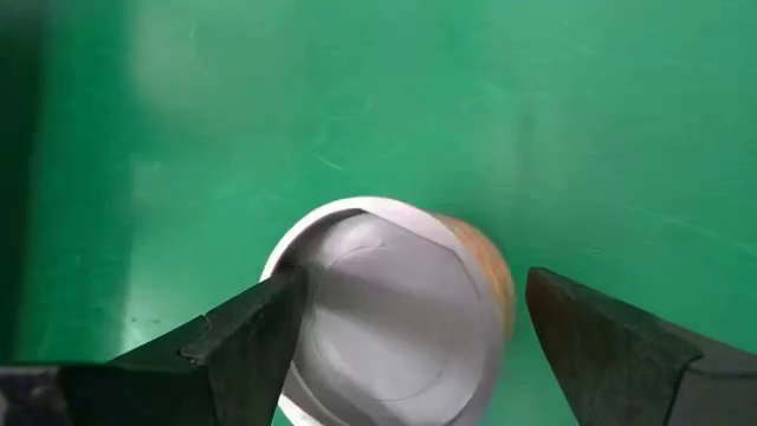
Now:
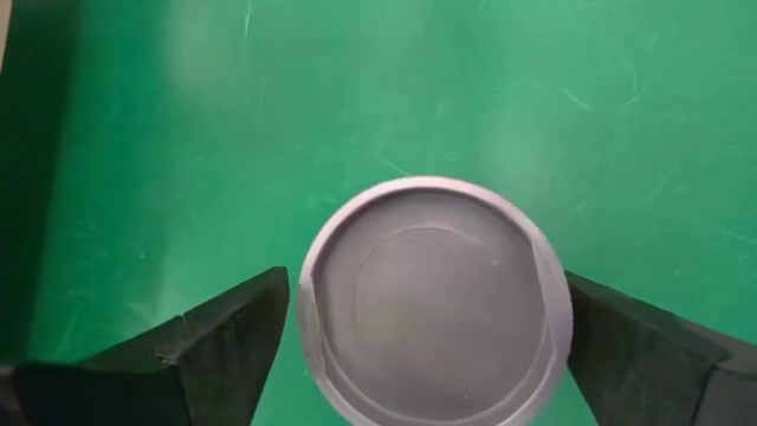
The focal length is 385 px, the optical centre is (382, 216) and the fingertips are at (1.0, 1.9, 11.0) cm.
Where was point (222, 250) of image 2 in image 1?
[181, 250]
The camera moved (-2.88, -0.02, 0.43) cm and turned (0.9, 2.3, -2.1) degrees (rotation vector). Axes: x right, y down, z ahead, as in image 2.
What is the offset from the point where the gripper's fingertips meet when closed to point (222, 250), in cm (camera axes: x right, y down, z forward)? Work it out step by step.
In image 1: (181, 250)
Lens distortion: small
With the camera's turn undone = (181, 250) rotated by (-0.9, -2.3, 2.1) degrees = (159, 249)
Shift in x = 159 − 222 = -63 px
Pixels from centre = 159 − 382 = -223 px
Depth = (focal length × move right − pixels from centre × move ahead) ÷ shift = (385 × (-2.88) − (-223) × 0.43) ÷ (-63) = (-1108.8 − (-95.89)) ÷ (-63) = -1012.91 ÷ (-63) = 16.1 cm
Right of the camera = (x − centre x) × depth ÷ focal length = (222 − 382) × 16.1 ÷ 385 = -6.7 cm
Down from the camera = (y − centre y) × depth ÷ focal length = (250 − 216) × 16.1 ÷ 385 = 1.4 cm
Offset = (right, down, depth) − fingertips = (-6.7, 1.4, 16.1) − (1.0, 1.9, 11.0) = (-7.7, -0.5, 5.1) cm
Between the fingers? no
